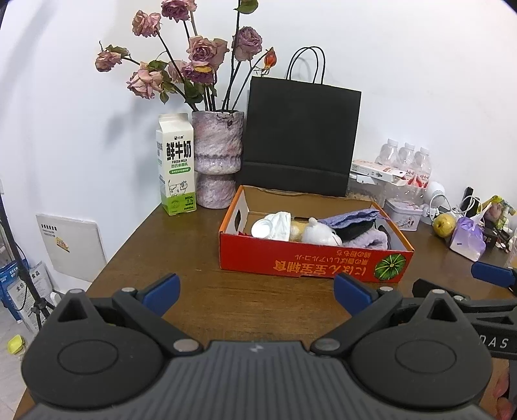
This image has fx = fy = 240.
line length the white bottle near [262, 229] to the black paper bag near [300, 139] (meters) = 0.236
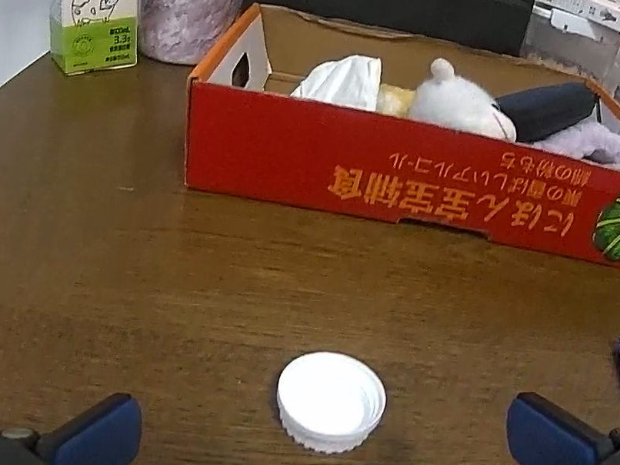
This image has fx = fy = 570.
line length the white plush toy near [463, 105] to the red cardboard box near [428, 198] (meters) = 0.059
